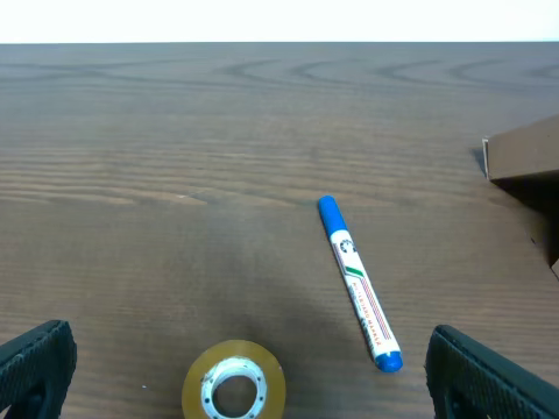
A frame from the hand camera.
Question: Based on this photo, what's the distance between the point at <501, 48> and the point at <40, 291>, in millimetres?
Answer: 640 mm

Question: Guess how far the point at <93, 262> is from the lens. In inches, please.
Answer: 10.8 in

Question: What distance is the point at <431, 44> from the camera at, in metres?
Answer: 0.563 m

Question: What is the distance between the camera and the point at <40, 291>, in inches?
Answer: 10.0 in

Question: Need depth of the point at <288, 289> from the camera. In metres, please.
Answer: 0.267 m

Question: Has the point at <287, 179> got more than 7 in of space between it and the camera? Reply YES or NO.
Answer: YES

